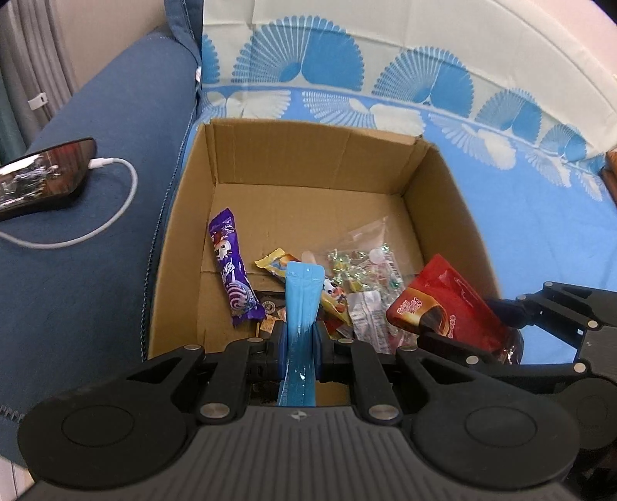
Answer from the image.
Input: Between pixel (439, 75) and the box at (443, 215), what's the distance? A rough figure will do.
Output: I get 0.44 metres.
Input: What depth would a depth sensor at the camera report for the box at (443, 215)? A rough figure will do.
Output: Maybe 0.31 metres.
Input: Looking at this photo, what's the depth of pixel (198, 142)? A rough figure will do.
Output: 0.26 metres or so.
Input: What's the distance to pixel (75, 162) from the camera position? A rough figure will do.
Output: Looks like 0.18 metres.
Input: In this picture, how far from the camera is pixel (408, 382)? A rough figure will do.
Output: It's 0.08 metres away.
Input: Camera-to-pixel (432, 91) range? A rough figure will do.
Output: It's roughly 0.54 metres from the lens.
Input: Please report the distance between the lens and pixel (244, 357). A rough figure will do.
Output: 0.09 metres from the camera.
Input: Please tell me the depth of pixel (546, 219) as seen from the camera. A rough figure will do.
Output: It's 0.47 metres away.
